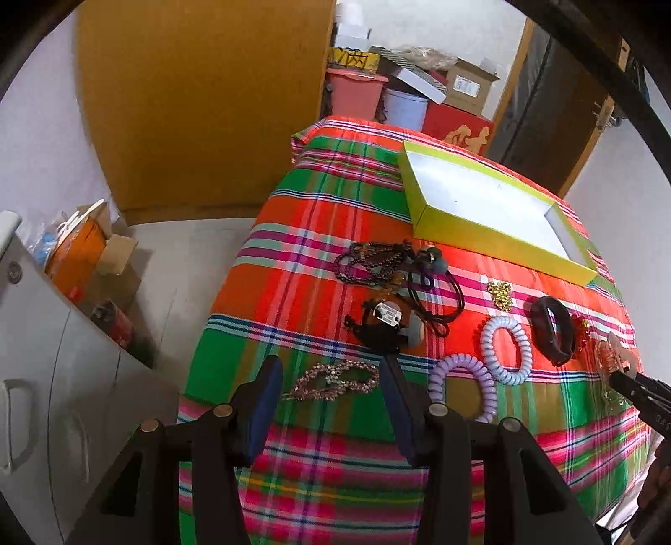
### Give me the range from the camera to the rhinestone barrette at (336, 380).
approx. 5.3 inches

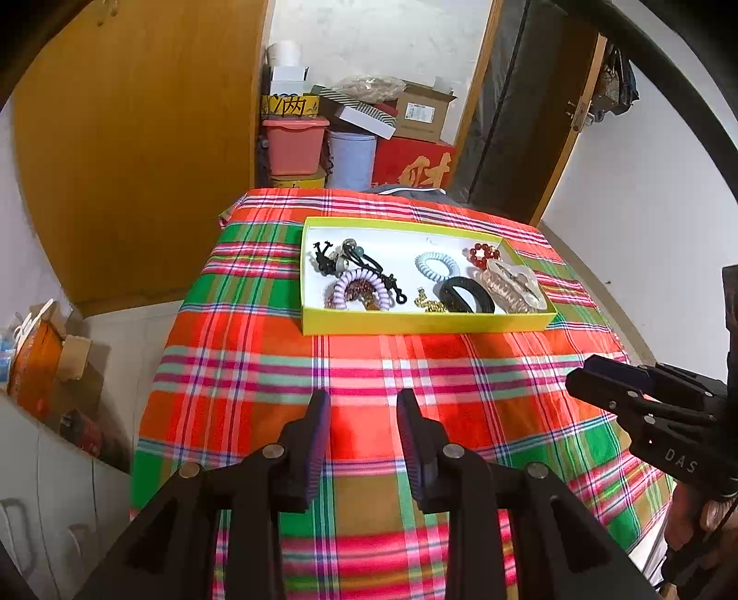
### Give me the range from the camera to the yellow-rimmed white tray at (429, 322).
approx. 9.7 inches

